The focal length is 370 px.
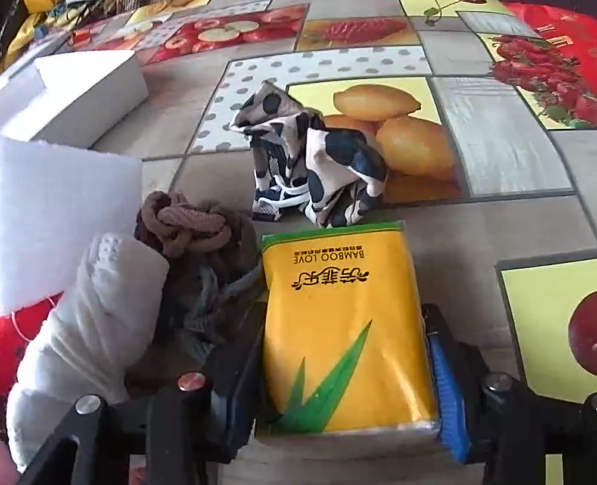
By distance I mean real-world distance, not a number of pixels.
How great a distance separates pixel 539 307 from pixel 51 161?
178 mm

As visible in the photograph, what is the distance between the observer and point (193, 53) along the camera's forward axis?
12.24 inches

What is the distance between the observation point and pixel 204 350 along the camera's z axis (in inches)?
4.73

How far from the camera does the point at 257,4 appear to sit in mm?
397

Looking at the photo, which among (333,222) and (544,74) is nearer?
(333,222)

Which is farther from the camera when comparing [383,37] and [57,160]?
[383,37]

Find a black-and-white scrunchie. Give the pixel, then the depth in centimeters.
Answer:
[314, 159], 12.4 centimeters

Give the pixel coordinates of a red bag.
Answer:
(582, 70)

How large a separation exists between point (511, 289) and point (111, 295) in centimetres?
13.9

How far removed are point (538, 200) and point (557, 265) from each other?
36 mm

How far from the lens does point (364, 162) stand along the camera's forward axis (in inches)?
4.76

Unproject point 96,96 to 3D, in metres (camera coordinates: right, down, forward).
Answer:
(-0.150, -0.101, 0.223)

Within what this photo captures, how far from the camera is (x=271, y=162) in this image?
151 millimetres

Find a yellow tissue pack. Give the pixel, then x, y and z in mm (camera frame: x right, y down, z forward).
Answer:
(344, 326), at (12, 23, 97)

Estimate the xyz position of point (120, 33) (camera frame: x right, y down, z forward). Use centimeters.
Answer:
(-28.5, -30.8, 44.9)

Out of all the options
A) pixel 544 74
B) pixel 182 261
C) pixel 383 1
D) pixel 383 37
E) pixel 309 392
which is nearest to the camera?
pixel 309 392

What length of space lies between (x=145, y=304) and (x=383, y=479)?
91 mm

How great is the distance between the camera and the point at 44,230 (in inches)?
3.59

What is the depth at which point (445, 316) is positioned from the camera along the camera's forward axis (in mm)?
124

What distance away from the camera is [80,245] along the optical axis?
10.4cm
